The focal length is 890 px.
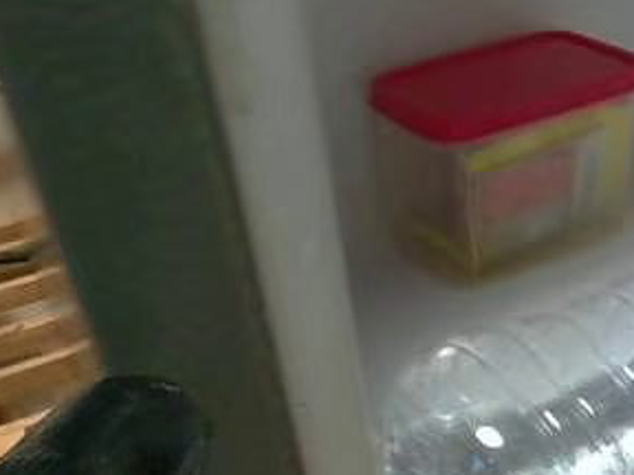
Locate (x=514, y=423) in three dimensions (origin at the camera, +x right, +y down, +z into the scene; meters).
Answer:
(0.052, 0.049, 0.225)

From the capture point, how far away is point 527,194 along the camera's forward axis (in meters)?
0.357

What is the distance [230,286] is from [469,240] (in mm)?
239

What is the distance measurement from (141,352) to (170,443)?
0.146 ft

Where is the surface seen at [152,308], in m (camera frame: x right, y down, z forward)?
(-0.023, 0.011, 0.132)

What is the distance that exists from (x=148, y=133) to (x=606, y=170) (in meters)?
0.288

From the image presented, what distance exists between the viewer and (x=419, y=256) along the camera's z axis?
38.0 cm

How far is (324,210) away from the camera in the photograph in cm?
13.2

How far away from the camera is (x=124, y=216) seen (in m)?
0.125

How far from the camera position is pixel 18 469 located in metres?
0.075

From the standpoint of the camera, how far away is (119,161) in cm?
12.2

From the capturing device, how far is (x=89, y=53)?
0.382 ft

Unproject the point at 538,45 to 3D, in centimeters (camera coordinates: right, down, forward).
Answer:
(9.4, -8.1, 37.8)

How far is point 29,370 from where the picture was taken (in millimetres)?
404

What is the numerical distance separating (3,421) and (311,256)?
0.306 meters

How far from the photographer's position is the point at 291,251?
0.428 feet
